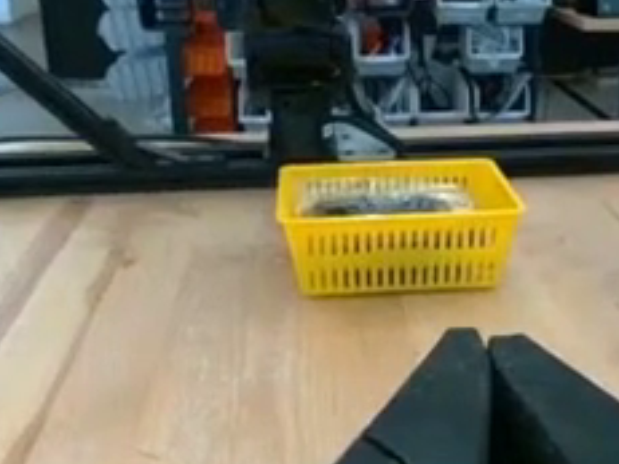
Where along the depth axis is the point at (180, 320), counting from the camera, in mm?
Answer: 535
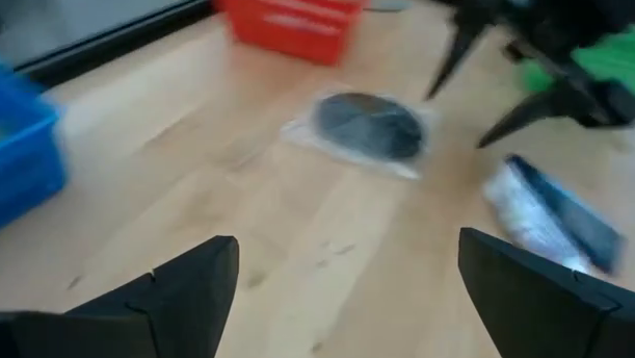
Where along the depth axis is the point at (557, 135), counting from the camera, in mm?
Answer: 331
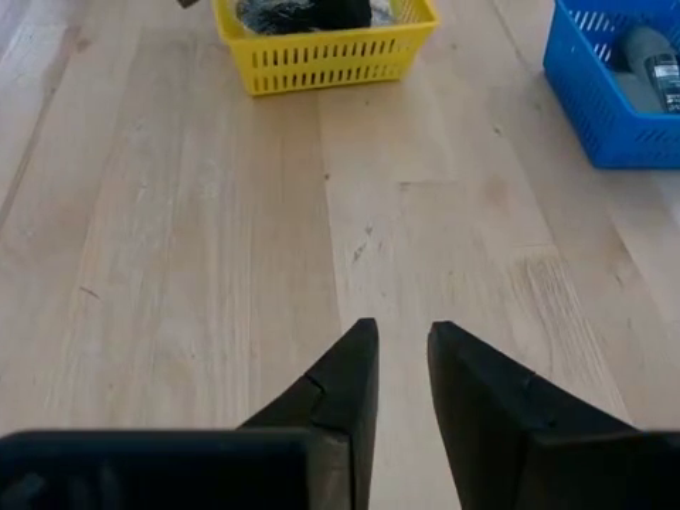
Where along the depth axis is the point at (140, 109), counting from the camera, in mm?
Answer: 333
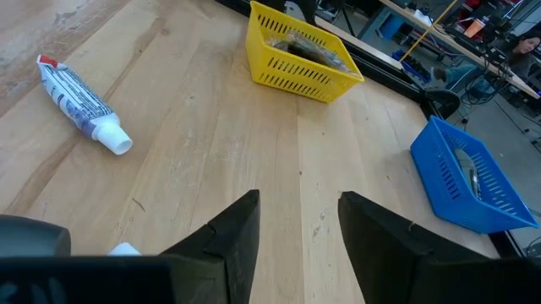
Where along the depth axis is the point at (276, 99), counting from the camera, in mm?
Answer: 347
